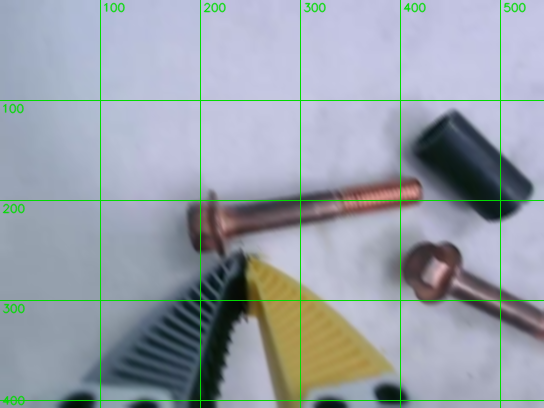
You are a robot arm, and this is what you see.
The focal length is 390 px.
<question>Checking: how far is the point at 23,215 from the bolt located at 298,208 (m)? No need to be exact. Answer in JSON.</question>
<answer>{"result_m": 0.08}</answer>
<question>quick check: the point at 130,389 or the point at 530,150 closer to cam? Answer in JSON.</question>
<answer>{"result": "point at 130,389"}</answer>
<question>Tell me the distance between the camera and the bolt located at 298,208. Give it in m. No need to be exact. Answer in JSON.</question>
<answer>{"result_m": 0.11}</answer>
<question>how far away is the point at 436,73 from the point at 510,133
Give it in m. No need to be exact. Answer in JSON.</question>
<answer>{"result_m": 0.03}</answer>
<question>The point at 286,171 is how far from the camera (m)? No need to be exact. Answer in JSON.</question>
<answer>{"result_m": 0.12}</answer>
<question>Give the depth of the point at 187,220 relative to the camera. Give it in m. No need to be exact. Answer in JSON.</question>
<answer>{"result_m": 0.11}</answer>
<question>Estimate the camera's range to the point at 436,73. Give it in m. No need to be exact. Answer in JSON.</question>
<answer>{"result_m": 0.12}</answer>
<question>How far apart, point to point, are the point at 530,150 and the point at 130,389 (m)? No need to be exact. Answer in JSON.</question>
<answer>{"result_m": 0.13}</answer>
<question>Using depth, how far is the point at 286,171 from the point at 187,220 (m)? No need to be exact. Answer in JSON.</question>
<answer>{"result_m": 0.03}</answer>
